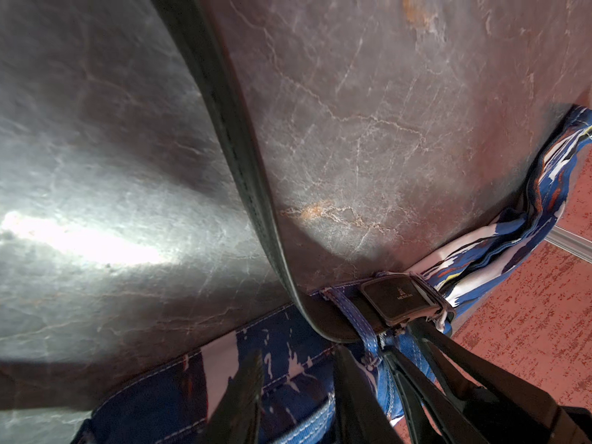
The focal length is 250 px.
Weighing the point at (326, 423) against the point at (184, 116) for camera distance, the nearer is the point at (184, 116).
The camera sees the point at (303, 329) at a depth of 17 centimetres.
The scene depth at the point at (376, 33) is 11 centimetres.
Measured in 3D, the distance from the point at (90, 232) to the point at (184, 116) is 5 centimetres.
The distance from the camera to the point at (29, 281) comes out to 9 centimetres.
